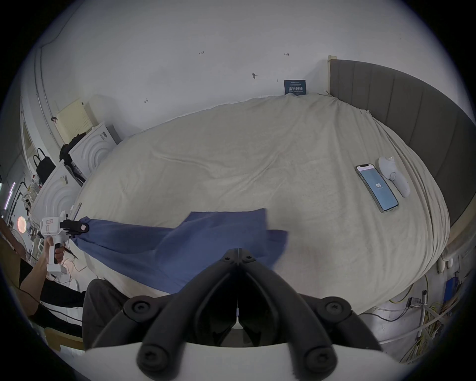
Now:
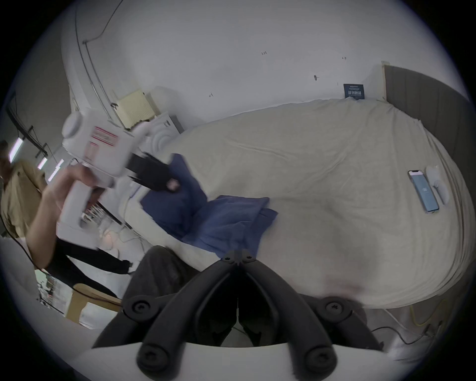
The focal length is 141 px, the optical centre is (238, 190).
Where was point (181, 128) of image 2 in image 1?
[119, 138]
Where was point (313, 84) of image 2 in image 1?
[251, 83]
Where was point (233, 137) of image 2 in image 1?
[160, 147]
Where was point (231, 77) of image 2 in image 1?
[166, 81]
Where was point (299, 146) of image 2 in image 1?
[223, 152]
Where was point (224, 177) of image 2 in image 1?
[145, 197]
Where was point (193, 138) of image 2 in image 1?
[126, 150]
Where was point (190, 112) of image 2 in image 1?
[127, 121]
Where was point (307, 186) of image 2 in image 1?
[227, 201]
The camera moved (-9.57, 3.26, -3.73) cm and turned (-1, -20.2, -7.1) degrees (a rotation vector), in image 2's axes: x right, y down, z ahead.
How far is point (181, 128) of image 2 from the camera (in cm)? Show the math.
In image 1: (119, 138)
Lens distortion: too large to triangulate
Estimated depth ≈ 168.4 cm
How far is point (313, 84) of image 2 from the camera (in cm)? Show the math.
In image 1: (251, 83)
Lens distortion: too large to triangulate
Estimated depth ≈ 79.8 cm
